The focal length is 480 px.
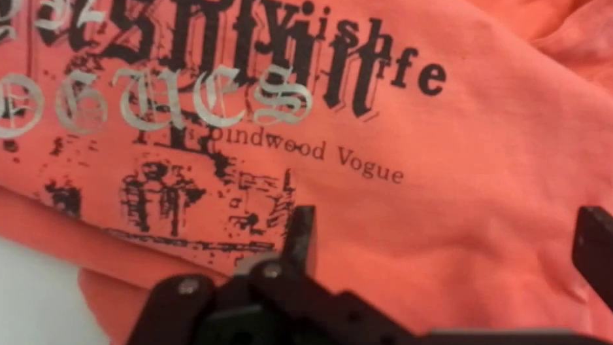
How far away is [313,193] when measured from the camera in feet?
0.68

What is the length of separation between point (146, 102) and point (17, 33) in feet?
0.17

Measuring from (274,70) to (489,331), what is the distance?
13.3cm

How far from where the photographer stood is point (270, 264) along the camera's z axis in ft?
0.39

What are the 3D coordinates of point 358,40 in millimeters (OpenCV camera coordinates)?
(21, -53, 192)

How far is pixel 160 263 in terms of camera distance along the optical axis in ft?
0.72

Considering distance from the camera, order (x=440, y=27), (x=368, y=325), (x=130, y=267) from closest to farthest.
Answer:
1. (x=368, y=325)
2. (x=440, y=27)
3. (x=130, y=267)

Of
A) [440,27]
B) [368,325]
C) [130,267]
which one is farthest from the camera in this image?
[130,267]

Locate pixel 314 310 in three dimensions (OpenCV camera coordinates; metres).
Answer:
(0.002, 0.027, 0.095)

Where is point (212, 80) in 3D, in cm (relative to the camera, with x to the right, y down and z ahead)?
(-3.7, -3.7, 19.5)

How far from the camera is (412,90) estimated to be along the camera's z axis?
0.648ft

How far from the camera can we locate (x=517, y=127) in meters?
0.20

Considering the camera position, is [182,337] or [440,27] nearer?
[182,337]

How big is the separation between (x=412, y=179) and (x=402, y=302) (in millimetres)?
57

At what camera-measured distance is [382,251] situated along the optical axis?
21.4 cm

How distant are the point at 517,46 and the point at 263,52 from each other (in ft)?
0.35

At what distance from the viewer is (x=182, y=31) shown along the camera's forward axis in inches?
7.48

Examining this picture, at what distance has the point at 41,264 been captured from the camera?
24.8 centimetres

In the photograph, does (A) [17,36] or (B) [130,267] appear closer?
(A) [17,36]

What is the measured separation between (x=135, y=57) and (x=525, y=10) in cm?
17.2

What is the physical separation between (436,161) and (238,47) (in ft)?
0.31

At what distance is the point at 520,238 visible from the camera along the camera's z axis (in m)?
0.21
